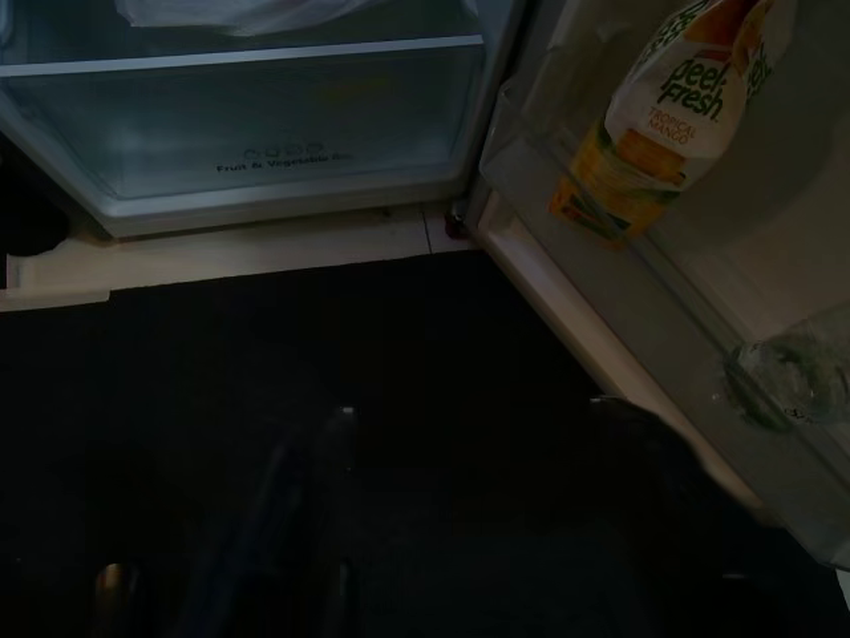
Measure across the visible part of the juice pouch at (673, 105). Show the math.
True size ≈ 6.4 cm
Endpoints: (627, 75), (729, 142)
Size in pixels = √((729 − 627)² + (142 − 75)²) = 122 px
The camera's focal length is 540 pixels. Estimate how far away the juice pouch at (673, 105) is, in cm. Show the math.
Depth = focal length × true size / size in pixels = 540 × 6.4 / 122 = 28.3 cm
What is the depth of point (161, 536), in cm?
61.4
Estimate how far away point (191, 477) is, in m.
0.634
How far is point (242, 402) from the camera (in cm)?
66.6
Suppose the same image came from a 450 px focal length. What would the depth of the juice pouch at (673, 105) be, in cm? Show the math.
Depth = focal length × true size / size in pixels = 450 × 6.4 / 122 = 23.6 cm
